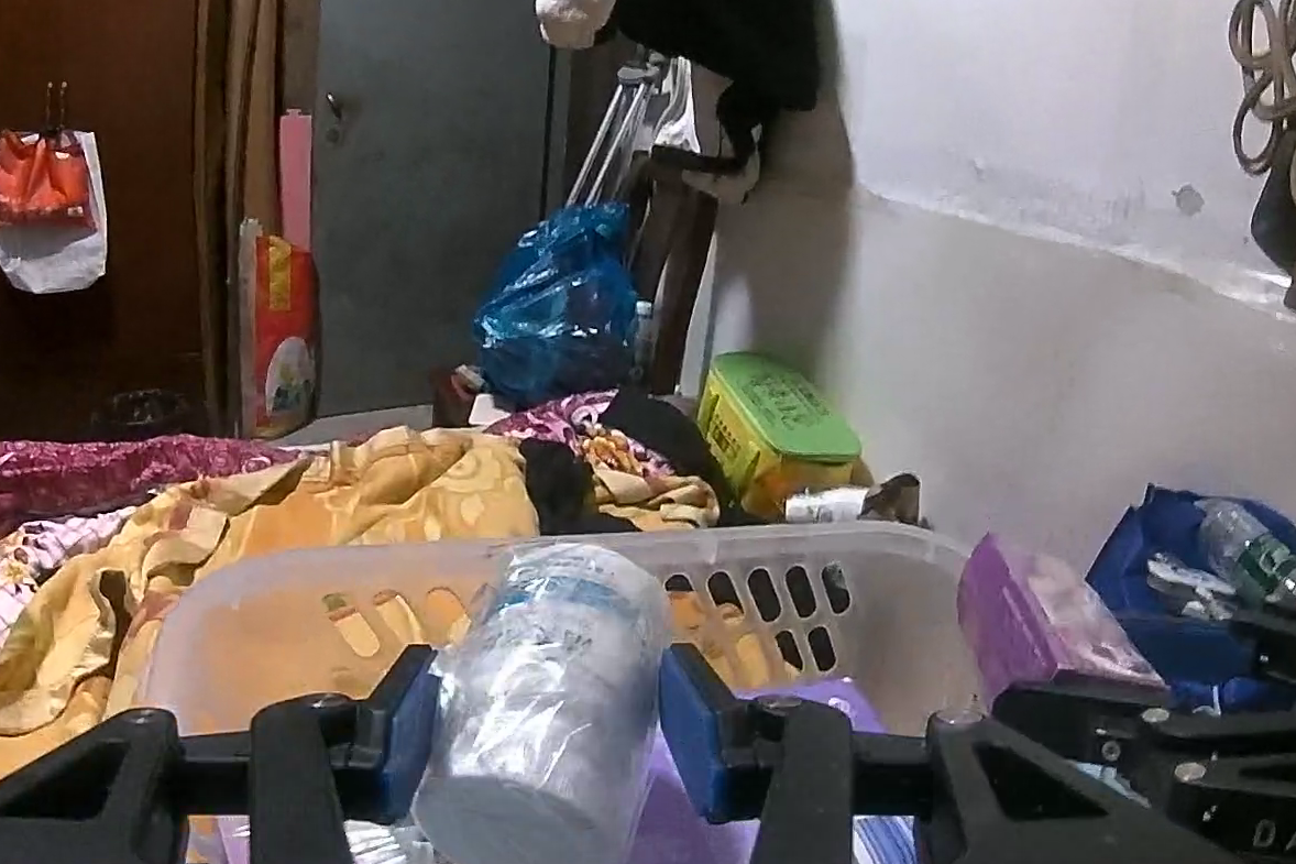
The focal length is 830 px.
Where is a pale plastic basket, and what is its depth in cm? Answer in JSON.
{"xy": [778, 602], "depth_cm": 29.8}
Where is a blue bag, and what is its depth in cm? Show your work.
Location: (558, 314)
Edges: (478, 313), (636, 298)
Apparent span = sqrt((636 - 478)**2 + (313 - 298)**2) = 159 px
Physical span ~ 30.4 cm
Depth = focal length * physical span / apparent span = 830 * 30.4 / 159 = 158.7 cm
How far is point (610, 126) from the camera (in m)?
1.758
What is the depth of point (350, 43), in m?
2.169
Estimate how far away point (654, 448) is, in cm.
119.1
